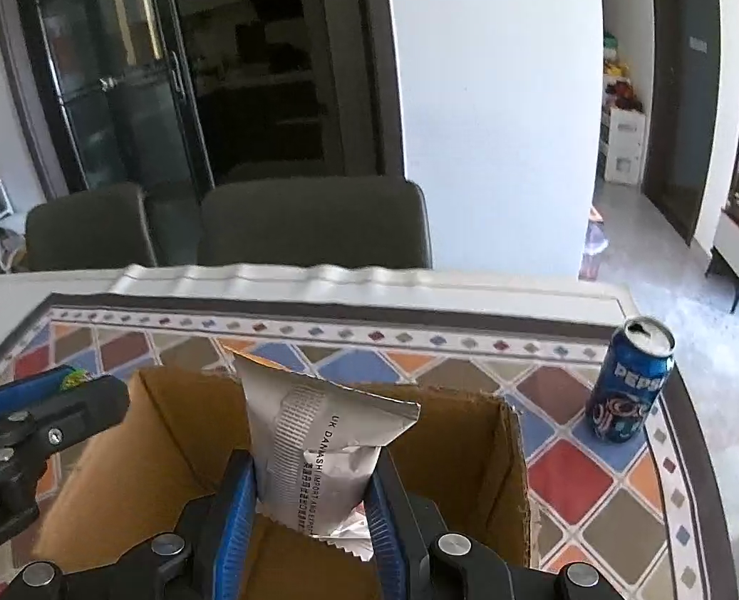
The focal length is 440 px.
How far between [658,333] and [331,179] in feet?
1.633

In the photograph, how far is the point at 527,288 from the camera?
57.9cm

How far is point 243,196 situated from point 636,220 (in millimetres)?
2698

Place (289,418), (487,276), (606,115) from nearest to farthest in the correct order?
(289,418)
(487,276)
(606,115)

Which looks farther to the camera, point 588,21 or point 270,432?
point 588,21

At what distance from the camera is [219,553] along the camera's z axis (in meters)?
0.070

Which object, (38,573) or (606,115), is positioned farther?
(606,115)

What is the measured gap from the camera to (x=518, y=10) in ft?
3.163

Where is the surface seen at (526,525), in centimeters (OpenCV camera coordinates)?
(7.0, 9.3, 16.1)

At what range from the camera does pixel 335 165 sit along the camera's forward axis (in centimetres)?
161.3

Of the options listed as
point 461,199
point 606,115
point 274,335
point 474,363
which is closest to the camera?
point 474,363

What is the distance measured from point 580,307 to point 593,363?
4.30 inches

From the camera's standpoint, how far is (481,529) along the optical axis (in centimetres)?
24.6

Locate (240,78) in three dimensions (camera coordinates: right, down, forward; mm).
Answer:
(-948, -1777, 3050)

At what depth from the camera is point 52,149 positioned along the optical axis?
4.886 feet

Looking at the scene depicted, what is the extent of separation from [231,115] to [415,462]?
11.183 ft

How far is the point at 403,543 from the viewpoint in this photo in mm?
77

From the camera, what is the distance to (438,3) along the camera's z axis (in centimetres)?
99.2

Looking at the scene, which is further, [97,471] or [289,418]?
[97,471]

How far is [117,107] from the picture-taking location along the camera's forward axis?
1.418 metres

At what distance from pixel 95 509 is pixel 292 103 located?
10.647ft

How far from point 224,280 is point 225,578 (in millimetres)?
603

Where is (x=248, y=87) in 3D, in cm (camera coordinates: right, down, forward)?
(-85.5, -162.9, 295.8)
